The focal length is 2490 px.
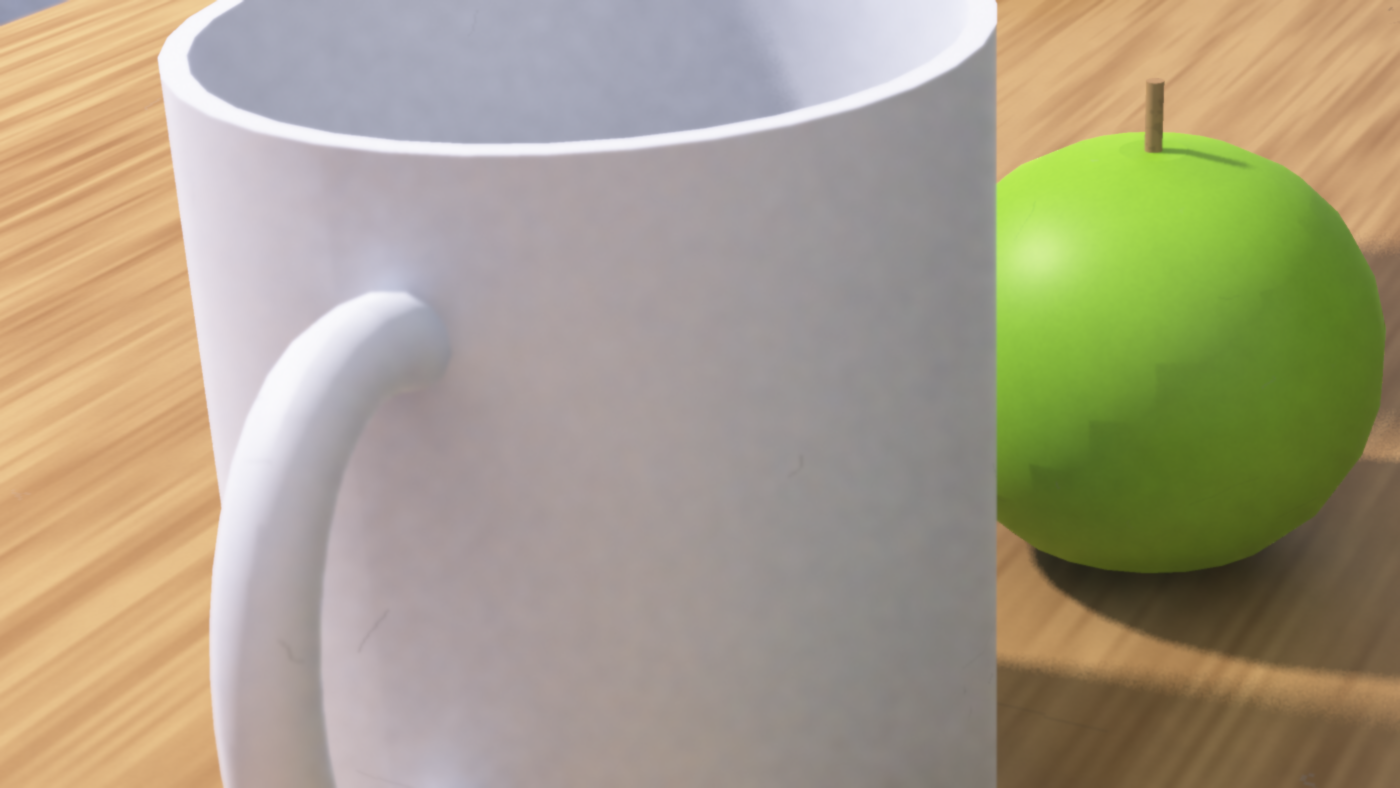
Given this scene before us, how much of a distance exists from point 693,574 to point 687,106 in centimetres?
8.9

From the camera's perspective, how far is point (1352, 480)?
1.278 feet

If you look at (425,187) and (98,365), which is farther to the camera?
(98,365)

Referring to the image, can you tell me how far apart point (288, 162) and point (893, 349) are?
6.4 centimetres

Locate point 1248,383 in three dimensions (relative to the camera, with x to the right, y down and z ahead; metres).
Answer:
(0.073, -0.001, 0.330)

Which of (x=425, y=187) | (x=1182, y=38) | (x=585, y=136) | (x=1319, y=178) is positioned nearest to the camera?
(x=425, y=187)

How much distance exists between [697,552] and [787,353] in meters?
0.02

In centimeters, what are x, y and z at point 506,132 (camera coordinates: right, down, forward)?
(-2.5, -3.4, 32.3)

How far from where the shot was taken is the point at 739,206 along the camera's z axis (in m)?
0.24

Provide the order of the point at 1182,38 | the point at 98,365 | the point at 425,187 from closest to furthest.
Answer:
the point at 425,187 < the point at 98,365 < the point at 1182,38

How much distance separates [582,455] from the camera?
0.25m

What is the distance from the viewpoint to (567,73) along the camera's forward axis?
322mm

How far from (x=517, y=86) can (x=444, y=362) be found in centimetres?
8.6

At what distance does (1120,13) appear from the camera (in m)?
0.64

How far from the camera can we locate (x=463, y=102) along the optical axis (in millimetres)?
320

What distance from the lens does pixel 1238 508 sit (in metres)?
0.34

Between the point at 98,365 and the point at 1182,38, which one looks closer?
the point at 98,365

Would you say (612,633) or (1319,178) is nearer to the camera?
(612,633)

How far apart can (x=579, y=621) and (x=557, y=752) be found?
0.053 feet

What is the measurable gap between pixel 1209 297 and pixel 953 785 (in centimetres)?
8.2

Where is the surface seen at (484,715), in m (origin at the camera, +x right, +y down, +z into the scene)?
(-0.023, 0.034, 0.261)

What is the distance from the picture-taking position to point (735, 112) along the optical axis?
0.32m

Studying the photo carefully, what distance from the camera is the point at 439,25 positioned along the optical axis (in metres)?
0.32
